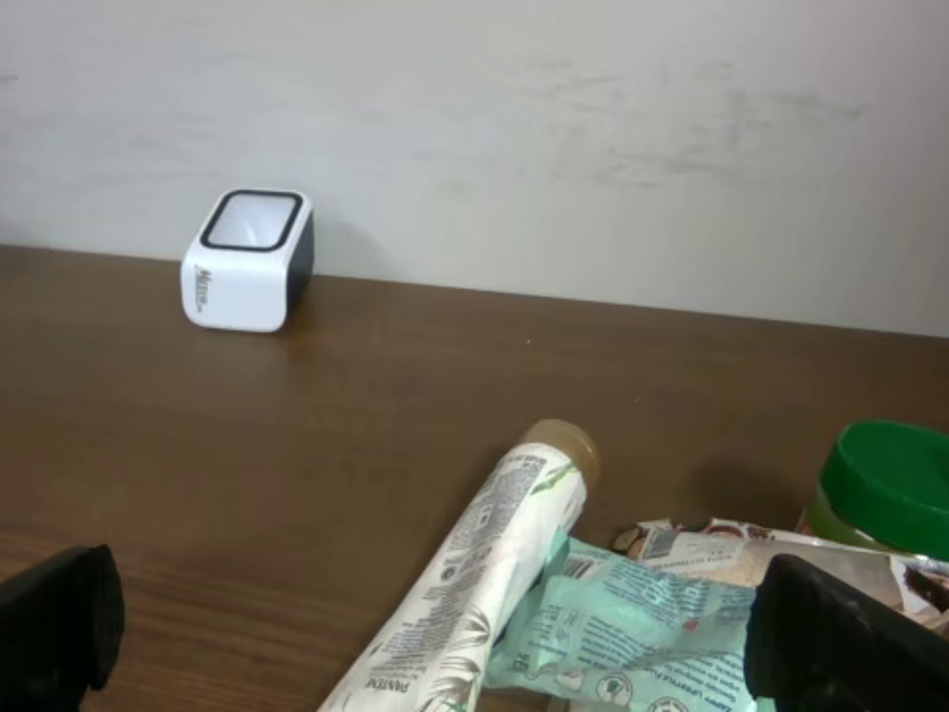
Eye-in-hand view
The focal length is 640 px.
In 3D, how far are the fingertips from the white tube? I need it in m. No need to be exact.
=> Distance is 0.17 meters.
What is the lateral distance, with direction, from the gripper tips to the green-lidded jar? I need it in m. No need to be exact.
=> About 0.20 meters to the right.
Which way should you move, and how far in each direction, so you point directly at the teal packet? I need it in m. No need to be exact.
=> Shift it 0.08 meters to the right and 0.10 meters down.
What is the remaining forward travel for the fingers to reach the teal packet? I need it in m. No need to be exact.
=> The teal packet: 0.09 meters.
